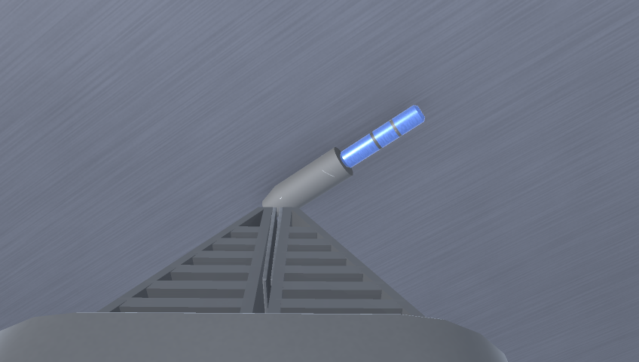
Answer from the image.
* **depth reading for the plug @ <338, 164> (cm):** 15.3
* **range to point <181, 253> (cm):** 18.4
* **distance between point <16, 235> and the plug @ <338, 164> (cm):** 12.7
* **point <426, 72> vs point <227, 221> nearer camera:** point <426, 72>
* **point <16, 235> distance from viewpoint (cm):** 17.9
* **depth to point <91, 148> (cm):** 16.1
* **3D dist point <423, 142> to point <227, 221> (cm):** 7.8
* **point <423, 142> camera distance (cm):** 16.1
